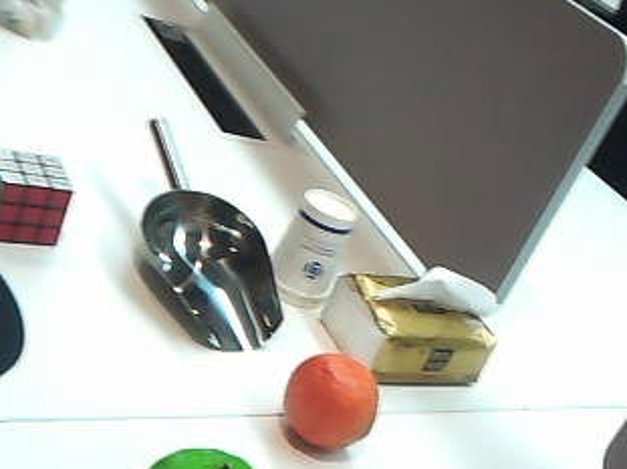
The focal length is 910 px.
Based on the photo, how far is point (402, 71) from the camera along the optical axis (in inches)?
42.65

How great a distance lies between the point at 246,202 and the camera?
1.031m

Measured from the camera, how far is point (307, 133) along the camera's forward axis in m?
1.251

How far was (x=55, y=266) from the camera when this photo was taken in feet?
2.594

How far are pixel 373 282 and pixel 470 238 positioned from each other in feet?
0.530

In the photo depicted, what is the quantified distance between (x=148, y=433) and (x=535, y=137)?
472 mm

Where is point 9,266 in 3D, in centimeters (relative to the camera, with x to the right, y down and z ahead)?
(-24.3, 2.7, 76.5)

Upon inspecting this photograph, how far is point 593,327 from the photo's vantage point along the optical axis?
112.3 centimetres

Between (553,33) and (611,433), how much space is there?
16.08 inches

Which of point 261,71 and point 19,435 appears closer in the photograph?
point 19,435

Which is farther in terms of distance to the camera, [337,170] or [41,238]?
[337,170]

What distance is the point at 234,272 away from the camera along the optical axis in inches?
32.85

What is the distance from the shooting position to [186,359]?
2.457 ft

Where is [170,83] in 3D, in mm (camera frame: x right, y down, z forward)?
(-190, -202, 1261)

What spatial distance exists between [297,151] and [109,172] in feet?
1.031

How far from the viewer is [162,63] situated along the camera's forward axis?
1.309m

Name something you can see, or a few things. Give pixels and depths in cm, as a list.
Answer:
- white bottle (321,242): 86.4 cm
- orange fruit (329,399): 67.6 cm
- metal scoop (208,270): 82.3 cm
- puzzle cube (25,198): 77.8 cm
